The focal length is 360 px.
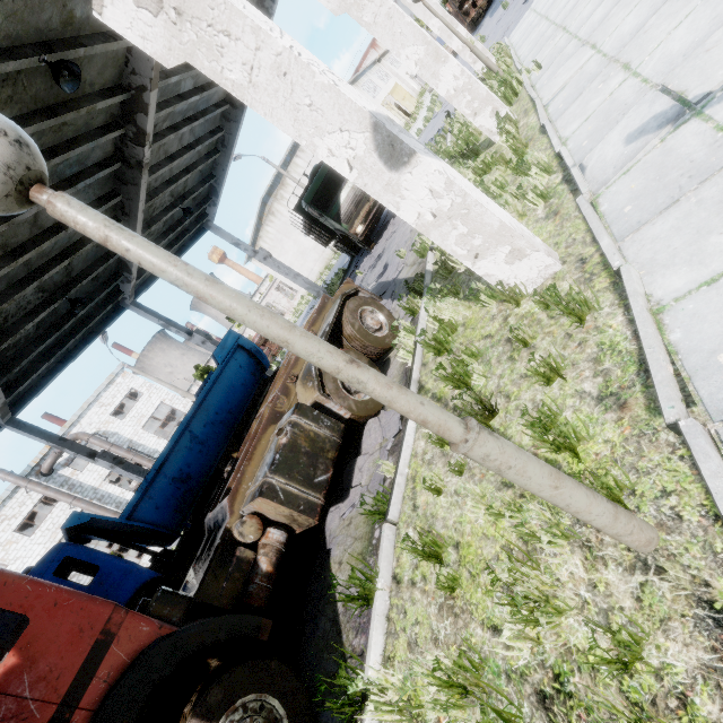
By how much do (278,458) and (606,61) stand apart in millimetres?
7492

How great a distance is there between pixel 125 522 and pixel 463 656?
7.49 meters

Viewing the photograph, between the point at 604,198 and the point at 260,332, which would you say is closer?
the point at 260,332

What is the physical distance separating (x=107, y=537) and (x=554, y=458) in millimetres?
9611

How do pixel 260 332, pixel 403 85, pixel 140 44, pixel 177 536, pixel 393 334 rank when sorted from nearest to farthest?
pixel 260 332 < pixel 140 44 < pixel 393 334 < pixel 177 536 < pixel 403 85

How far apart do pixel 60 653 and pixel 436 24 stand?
1722 cm

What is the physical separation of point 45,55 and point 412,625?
1039 centimetres

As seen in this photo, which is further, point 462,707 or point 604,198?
point 604,198

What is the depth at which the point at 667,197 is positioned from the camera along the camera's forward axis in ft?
10.2

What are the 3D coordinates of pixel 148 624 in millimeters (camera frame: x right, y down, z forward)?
(-1890, 2332, 3209)

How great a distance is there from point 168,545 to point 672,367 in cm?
1066

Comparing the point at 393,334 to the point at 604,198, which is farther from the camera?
the point at 393,334

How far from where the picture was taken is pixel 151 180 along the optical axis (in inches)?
515

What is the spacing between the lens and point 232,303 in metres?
1.33

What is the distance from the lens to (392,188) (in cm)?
363

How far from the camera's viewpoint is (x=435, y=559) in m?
3.14

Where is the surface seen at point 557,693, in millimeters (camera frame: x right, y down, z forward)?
(1081, 1829, 1994)

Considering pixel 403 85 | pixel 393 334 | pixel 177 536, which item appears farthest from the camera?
pixel 403 85

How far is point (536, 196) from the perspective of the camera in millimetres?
4848

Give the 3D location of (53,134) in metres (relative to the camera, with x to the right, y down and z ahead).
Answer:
(-6.89, -5.07, 8.09)

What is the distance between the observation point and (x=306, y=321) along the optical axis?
7.97 m

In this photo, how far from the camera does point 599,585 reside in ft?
6.82

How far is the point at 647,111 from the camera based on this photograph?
385 cm
